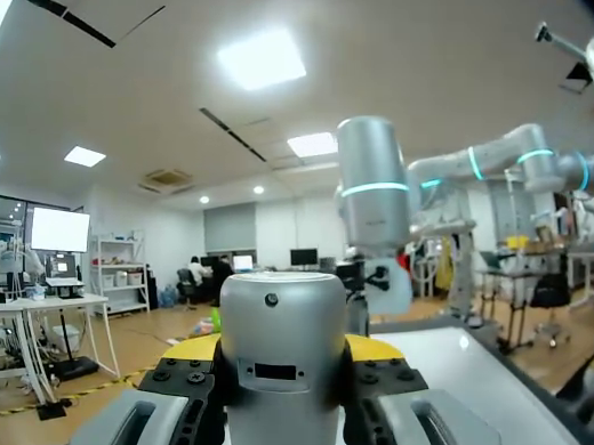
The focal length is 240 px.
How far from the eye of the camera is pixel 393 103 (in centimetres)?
240.5

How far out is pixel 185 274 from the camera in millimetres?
4887

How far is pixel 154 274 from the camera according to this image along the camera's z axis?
4.534m

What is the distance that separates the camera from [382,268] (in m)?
0.293

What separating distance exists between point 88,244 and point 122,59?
3.647 m

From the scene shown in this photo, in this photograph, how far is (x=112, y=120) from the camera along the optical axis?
2.034m

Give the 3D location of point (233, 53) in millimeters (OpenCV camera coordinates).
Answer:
(-475, -1332, 1503)

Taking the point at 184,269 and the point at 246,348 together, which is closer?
the point at 246,348

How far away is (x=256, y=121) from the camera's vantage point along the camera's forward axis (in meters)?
2.724

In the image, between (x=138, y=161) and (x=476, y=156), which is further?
(x=138, y=161)

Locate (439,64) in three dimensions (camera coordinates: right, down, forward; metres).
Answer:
(1.376, -1.533, 1.655)

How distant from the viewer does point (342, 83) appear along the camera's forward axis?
2125 mm

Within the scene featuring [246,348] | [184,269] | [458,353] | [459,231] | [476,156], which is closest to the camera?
[246,348]

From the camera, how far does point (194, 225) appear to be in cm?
570.9

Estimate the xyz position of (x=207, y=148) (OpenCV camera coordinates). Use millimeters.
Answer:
(-1283, -1077, 3220)

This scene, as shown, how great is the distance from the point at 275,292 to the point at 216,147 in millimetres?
3519

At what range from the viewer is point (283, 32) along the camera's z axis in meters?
1.364

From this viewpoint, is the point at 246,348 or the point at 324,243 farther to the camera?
the point at 324,243

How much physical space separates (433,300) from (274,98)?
4007 mm

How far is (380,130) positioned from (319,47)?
1.889 metres

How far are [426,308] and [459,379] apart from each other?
3.573 meters

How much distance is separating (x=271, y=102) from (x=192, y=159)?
1745 mm

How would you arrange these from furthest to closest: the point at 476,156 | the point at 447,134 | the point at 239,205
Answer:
1. the point at 239,205
2. the point at 447,134
3. the point at 476,156
